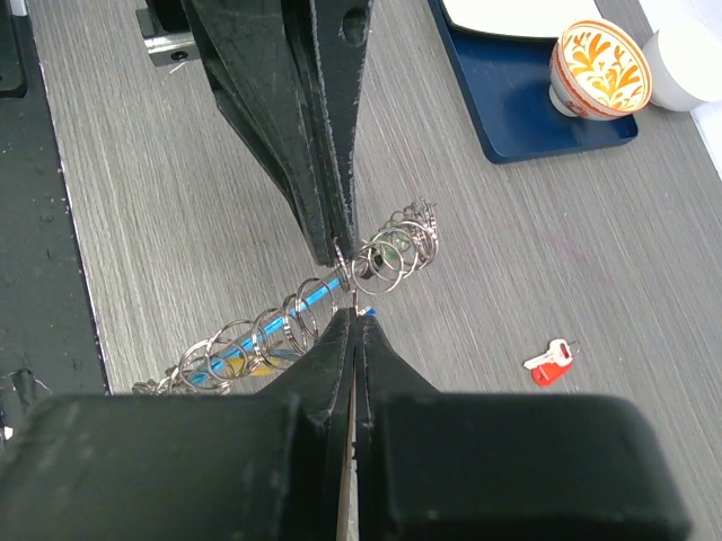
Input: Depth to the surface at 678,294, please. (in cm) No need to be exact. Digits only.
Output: 47
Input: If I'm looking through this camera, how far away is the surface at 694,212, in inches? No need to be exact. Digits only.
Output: 20
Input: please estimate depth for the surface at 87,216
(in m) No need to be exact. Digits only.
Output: 0.32
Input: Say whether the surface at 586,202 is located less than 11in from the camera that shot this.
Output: No
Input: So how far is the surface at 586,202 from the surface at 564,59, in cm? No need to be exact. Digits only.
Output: 14
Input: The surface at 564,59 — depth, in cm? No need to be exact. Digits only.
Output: 43
